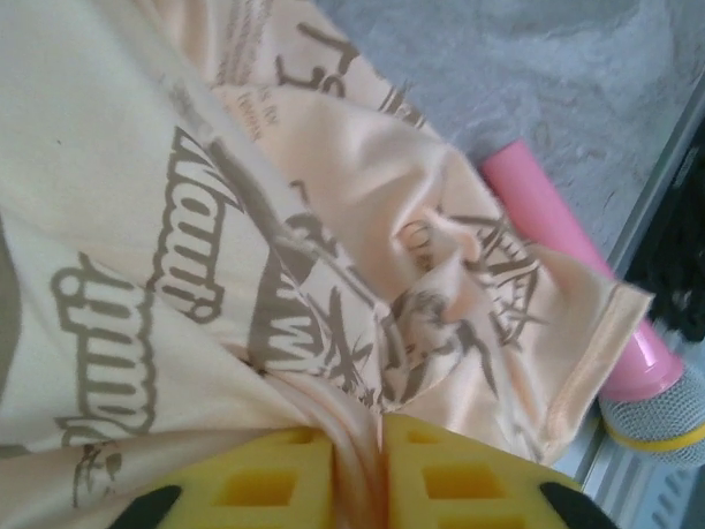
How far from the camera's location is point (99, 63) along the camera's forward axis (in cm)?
8.2

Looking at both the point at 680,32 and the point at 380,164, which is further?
the point at 680,32

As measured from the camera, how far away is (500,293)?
7.22 inches

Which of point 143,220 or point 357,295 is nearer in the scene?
point 143,220

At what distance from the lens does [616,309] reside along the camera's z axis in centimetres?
17.2

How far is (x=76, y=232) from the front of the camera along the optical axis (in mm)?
78

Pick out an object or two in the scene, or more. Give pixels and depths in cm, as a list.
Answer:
- t-shirt (357, 201): 14.4 cm

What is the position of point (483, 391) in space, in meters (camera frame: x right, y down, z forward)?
(0.036, 0.035, 0.125)

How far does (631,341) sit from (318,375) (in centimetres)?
17.5

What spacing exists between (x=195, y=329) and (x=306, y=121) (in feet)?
0.302

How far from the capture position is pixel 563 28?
0.263 metres

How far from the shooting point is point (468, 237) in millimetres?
161

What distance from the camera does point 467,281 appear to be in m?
0.134

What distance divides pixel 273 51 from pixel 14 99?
0.349 ft

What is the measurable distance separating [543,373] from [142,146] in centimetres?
16.5

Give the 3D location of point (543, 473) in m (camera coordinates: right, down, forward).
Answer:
(0.028, 0.031, 0.065)

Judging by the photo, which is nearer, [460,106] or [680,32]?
[460,106]

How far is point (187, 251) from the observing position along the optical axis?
82 mm
